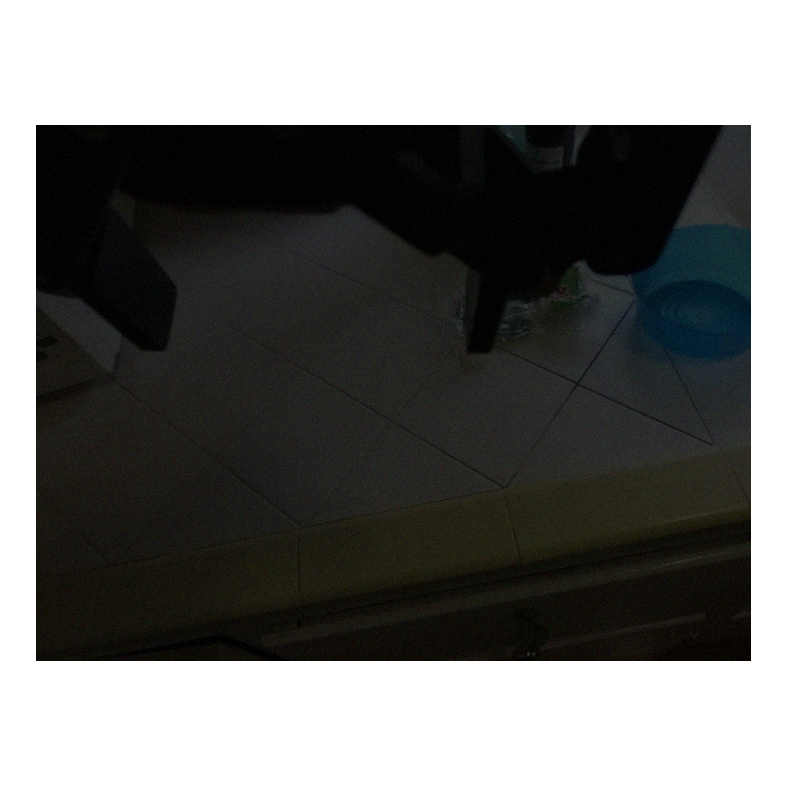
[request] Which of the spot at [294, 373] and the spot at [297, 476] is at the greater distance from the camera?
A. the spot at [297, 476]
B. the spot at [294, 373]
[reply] B
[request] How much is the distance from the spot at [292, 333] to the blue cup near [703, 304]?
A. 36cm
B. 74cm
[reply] A
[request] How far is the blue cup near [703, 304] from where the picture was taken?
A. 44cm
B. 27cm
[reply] A
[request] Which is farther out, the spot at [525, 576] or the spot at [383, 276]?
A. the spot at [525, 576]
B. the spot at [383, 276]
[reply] B
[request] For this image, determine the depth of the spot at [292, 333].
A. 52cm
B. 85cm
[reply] A
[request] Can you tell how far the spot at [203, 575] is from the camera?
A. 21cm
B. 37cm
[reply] B
